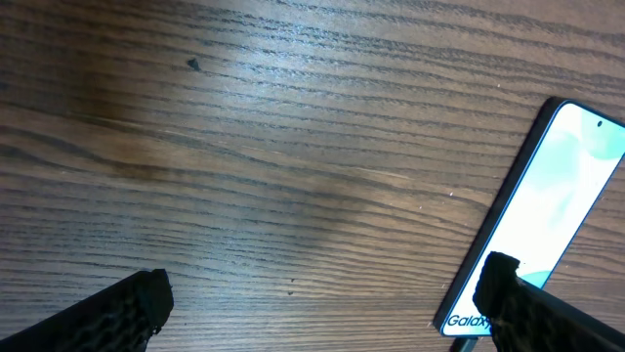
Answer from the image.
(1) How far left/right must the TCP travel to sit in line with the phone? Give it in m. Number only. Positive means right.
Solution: +0.145
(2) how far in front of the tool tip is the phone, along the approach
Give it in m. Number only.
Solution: 0.093
